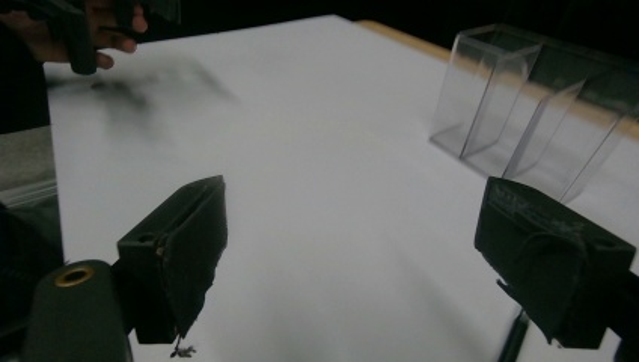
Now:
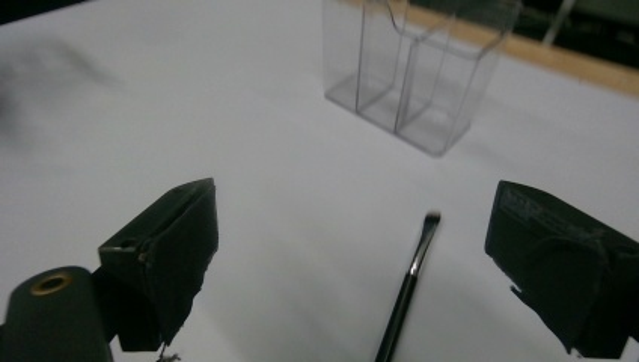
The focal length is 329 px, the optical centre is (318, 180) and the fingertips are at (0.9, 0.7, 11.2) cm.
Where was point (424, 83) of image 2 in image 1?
[534, 147]
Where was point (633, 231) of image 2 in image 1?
out of view
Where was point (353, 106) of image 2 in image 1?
[458, 152]
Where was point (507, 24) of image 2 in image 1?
[634, 104]
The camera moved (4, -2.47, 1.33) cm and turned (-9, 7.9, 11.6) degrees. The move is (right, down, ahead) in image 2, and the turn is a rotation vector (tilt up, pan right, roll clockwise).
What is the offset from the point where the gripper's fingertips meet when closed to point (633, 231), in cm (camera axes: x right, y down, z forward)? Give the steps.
Same point in image 1: out of view, so can't triangulate
Depth by eye ≈ 21.4 cm
Right of the camera ≈ 20.7 cm
Down from the camera ≈ 3.3 cm
Offset = (right, down, depth) − fingertips = (20.7, 3.3, 21.4) − (0.9, 0.7, 11.2) = (19.8, 2.6, 10.2) cm
Would closing now pinch that exact spot? no
